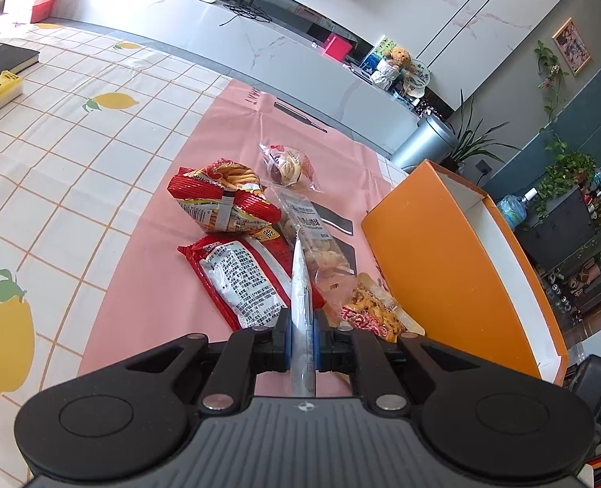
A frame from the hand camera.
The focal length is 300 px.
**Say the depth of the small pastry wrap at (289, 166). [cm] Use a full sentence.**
Seen from the camera, the small pastry wrap at (289, 166) lies at a depth of 30.1 cm.

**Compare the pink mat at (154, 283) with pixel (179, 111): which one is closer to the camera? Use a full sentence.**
Looking at the pink mat at (154, 283) and pixel (179, 111), what sits nearer the lens is the pink mat at (154, 283).

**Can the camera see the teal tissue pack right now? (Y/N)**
N

